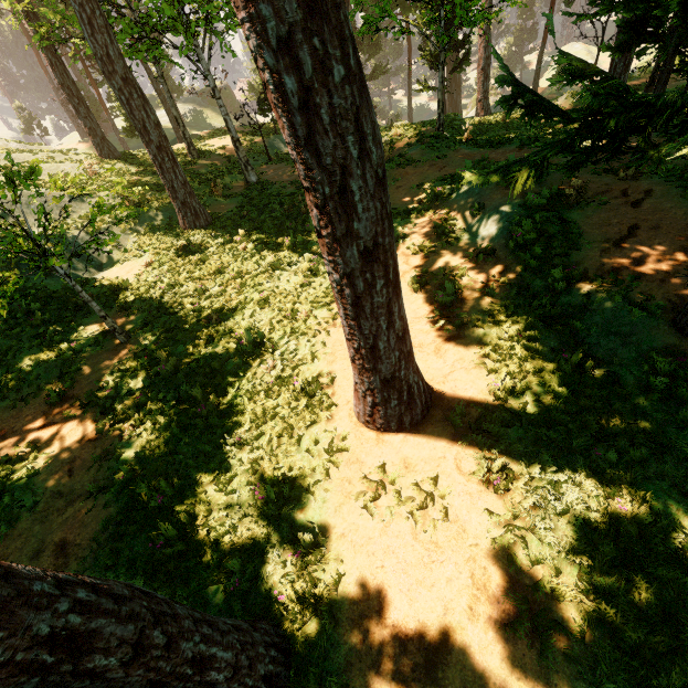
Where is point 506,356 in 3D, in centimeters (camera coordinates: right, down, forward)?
(301, 22, 652)

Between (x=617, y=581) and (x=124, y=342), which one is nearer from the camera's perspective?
(x=617, y=581)

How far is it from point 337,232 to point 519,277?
601 centimetres

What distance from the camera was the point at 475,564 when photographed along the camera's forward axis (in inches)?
173

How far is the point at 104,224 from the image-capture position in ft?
51.6

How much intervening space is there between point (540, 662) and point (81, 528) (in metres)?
7.10

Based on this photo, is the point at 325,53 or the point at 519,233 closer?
the point at 325,53

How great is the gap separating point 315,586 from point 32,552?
509 centimetres

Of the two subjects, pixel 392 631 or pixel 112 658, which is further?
pixel 392 631

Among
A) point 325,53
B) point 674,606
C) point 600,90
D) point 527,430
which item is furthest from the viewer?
point 527,430

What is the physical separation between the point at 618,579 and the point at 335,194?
5212mm

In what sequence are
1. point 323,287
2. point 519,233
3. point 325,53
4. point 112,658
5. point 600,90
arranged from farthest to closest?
point 323,287 > point 519,233 > point 600,90 > point 325,53 > point 112,658

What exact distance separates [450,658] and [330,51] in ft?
19.7

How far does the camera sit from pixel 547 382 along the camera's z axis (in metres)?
5.97

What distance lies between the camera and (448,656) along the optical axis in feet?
12.8

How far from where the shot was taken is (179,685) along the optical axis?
2.78 metres

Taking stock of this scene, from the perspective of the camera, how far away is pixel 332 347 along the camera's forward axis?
8198 millimetres

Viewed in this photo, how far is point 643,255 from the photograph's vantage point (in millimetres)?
7237

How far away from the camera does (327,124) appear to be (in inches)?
121

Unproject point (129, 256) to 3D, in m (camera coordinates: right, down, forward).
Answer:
(-9.09, -3.72, 15.03)

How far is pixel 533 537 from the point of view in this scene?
4.44 meters

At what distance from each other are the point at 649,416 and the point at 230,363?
8065mm

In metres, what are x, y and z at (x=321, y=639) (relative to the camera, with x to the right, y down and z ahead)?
(-0.26, 3.55, 4.29)
